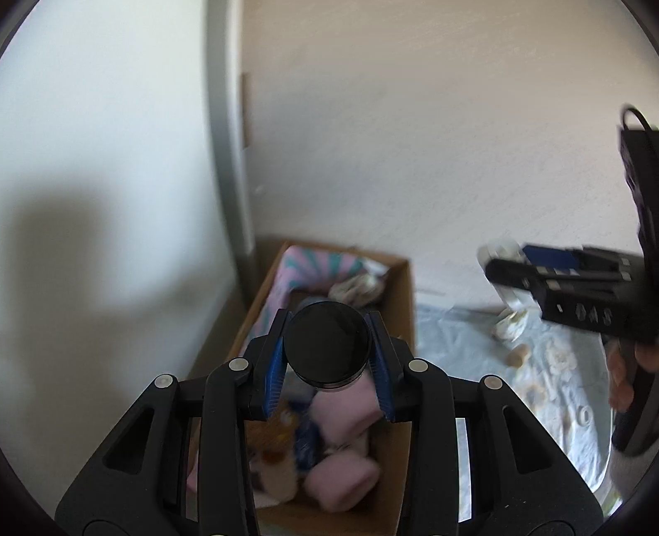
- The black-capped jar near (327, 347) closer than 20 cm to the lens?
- Yep.
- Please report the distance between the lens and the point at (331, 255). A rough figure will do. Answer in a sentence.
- Seen from the camera, the point at (331, 255) lies at a depth of 36 cm.
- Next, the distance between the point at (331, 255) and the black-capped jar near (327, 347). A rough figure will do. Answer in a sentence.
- A string stretched from the point at (331, 255) to the black-capped jar near (327, 347) would measure 26 cm.
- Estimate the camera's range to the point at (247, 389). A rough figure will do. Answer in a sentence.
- The distance from the camera to the point at (247, 389) is 7 cm.
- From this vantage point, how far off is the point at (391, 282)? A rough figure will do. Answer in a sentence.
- The point at (391, 282) has a depth from the camera of 37 cm.
